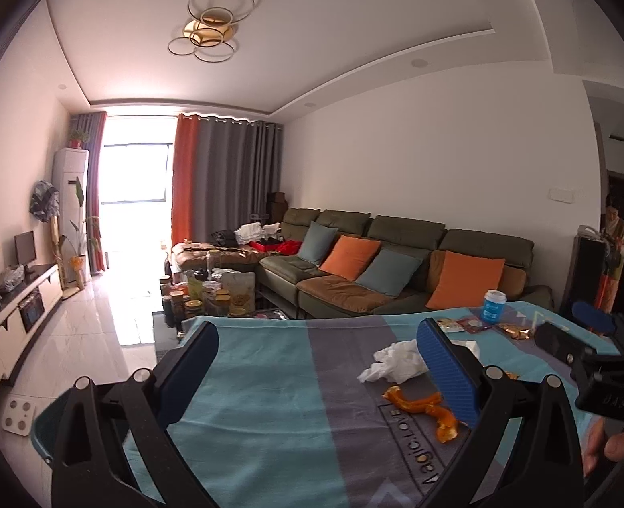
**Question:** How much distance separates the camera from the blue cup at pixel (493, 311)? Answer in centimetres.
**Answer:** approx. 46 centimetres

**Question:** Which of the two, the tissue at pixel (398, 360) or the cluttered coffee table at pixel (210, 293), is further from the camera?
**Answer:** the cluttered coffee table

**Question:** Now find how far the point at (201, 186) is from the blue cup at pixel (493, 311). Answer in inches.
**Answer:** approx. 147 inches

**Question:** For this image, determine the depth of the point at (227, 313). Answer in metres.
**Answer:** approx. 1.02 metres

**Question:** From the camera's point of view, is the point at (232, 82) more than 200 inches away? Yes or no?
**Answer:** no

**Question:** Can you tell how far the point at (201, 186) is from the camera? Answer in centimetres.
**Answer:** approx. 335 centimetres

